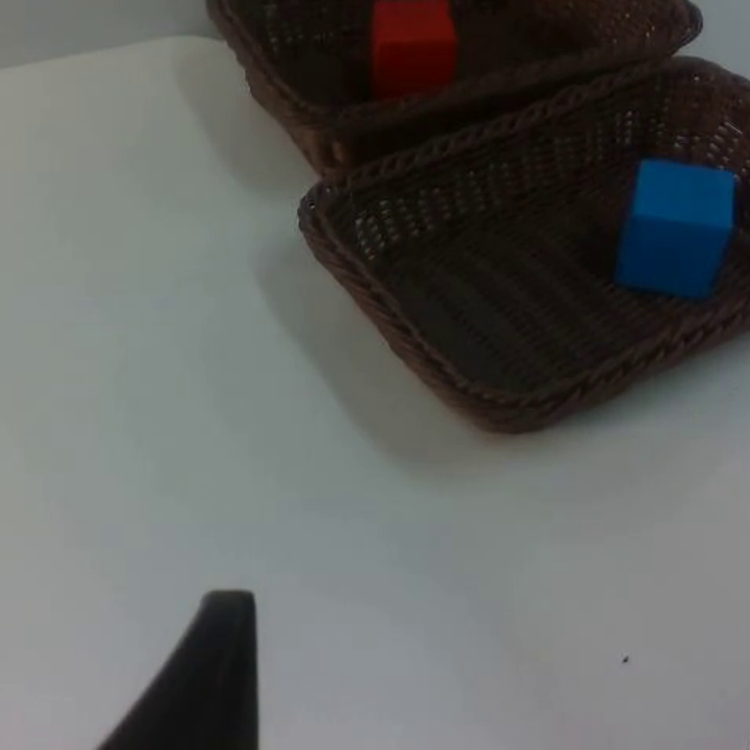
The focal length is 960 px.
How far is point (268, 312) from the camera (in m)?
0.557
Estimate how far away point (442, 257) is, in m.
0.561
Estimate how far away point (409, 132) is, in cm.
58.1
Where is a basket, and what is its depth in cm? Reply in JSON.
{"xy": [474, 239], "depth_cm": 57.1}
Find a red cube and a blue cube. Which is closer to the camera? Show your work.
Red cube: pixel (414, 43), depth ~ 61.2 cm
Blue cube: pixel (676, 235), depth ~ 50.5 cm
Depths: 50.5 < 61.2
Answer: blue cube
